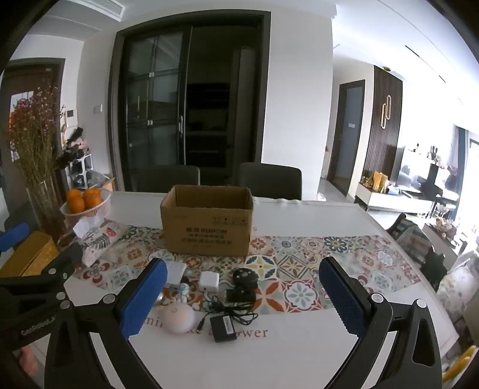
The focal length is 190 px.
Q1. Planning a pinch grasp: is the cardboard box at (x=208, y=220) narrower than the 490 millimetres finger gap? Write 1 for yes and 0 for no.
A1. 1

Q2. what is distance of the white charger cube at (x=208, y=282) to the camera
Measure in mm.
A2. 382 millimetres

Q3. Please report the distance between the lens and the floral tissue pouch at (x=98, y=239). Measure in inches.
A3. 16.7 inches

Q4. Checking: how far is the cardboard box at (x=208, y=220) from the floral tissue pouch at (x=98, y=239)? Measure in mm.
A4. 356 millimetres

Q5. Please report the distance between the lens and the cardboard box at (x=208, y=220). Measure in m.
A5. 0.438 metres

